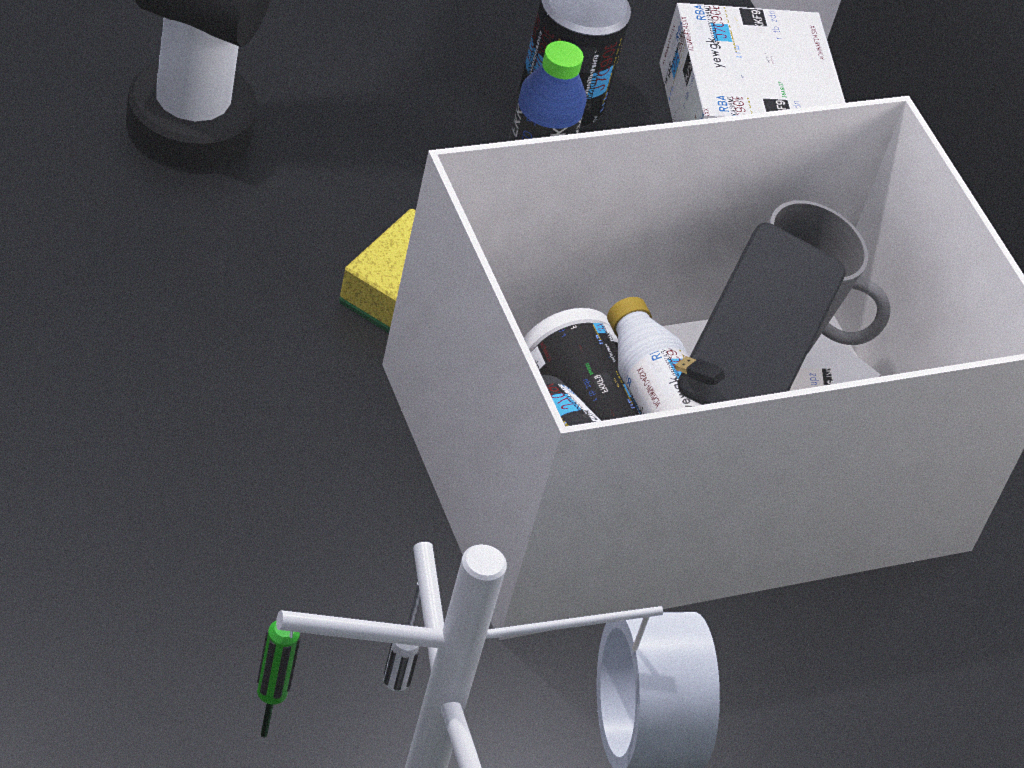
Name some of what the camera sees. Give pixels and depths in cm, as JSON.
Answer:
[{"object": "screwdriver", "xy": [276, 669], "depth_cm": 142.8}, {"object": "USB stick", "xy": [700, 370], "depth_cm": 175.0}]

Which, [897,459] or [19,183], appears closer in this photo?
[897,459]

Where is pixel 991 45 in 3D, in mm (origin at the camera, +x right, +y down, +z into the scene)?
(464, -328, 2476)

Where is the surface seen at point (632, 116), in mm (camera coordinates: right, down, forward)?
(102, -226, 2159)

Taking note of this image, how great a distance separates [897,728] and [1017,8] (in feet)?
2.97

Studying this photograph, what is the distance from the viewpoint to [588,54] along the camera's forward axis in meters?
2.07

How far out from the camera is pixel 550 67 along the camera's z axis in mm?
1982

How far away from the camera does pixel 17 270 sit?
6.275 feet

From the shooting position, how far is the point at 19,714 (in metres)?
1.65

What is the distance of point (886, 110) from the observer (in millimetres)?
1889

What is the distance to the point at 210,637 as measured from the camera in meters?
1.72

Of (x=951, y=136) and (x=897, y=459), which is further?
(x=951, y=136)

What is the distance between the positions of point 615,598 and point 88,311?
453 mm

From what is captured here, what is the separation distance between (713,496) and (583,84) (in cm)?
49.8

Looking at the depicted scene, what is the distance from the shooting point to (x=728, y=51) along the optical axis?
2.13m

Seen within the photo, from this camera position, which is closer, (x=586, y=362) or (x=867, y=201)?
(x=586, y=362)

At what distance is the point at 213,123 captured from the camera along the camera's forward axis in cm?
200.8

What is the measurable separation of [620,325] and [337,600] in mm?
285
